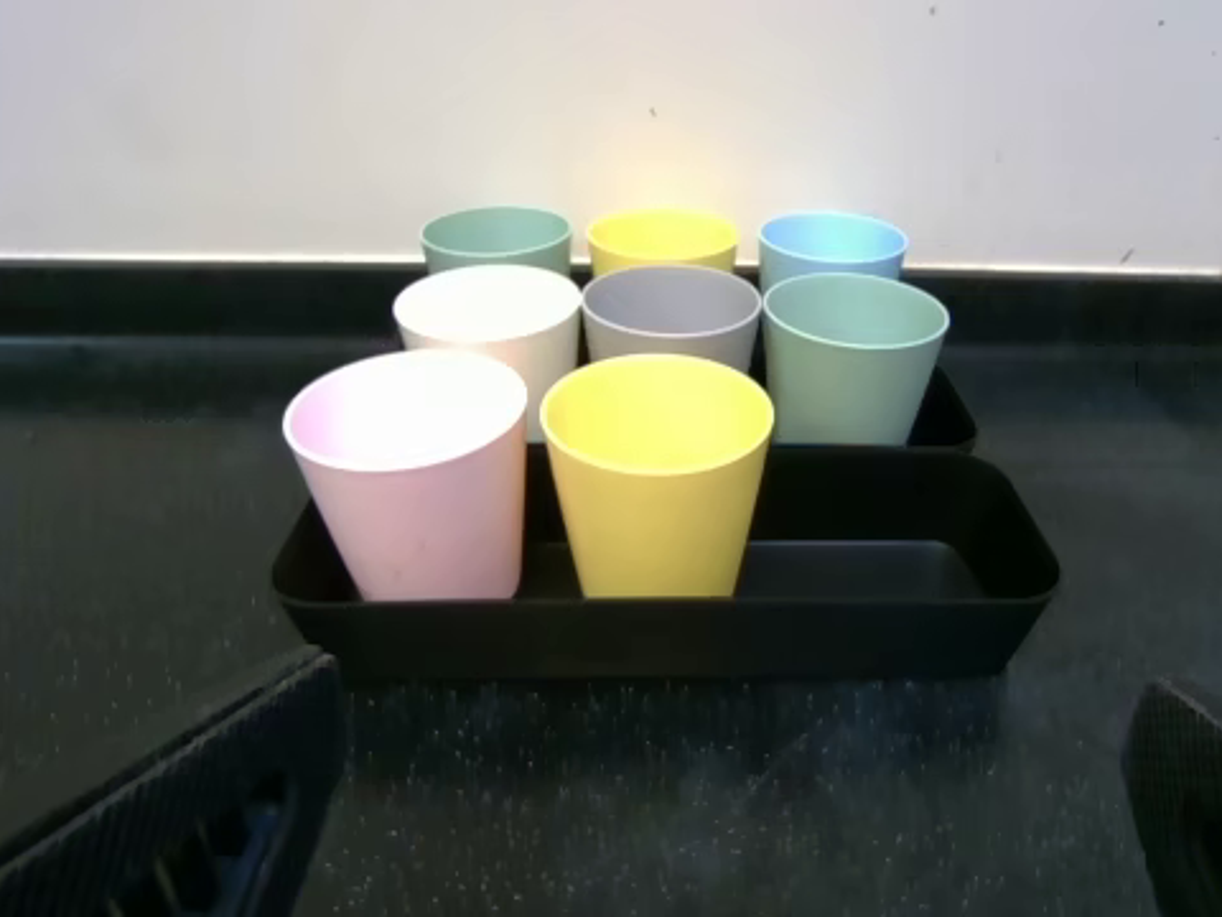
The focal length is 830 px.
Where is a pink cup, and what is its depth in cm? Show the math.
Location: (400, 429)
Edges: (404, 352), (404, 597)
Size in the image = 597 - 352 = 245 px
Real size: about 8.5 cm
Depth = focal length * real size / size in the image = 830 * 8.5 / 245 = 28.8 cm
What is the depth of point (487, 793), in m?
0.248
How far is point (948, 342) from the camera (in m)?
0.492
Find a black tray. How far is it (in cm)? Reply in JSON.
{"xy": [899, 576], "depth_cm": 32.8}
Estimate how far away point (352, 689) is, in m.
0.281
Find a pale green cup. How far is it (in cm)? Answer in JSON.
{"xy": [838, 314], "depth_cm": 36.6}
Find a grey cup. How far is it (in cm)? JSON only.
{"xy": [668, 306], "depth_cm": 37.6}
